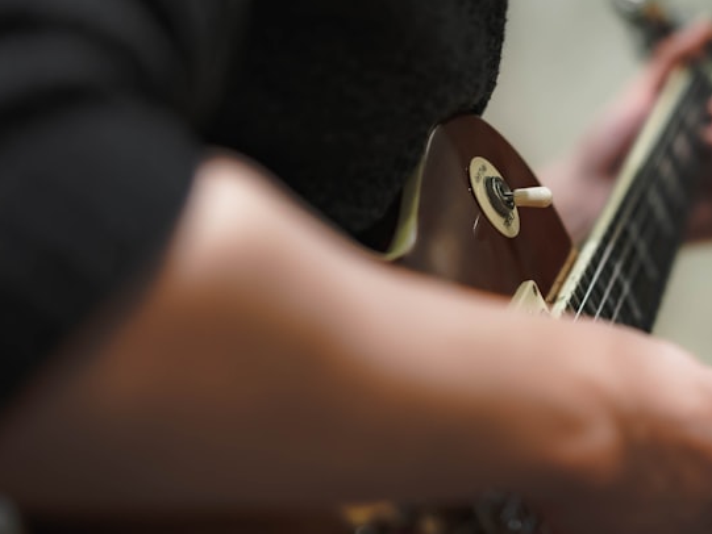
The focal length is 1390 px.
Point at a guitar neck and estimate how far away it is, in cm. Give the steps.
Location: (644, 212)
Opposite edges: (602, 317), (699, 70)
Size in pixels = sqrt((699 - 602)^2 + (317 - 70)^2) = 265 px
Real size ≈ 14.0 cm
Depth = focal length * real size / size in pixels = 1390 * 14.0 / 265 = 73.4 cm
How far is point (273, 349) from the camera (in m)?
0.435
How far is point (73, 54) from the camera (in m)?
0.415
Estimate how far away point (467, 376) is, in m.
0.463
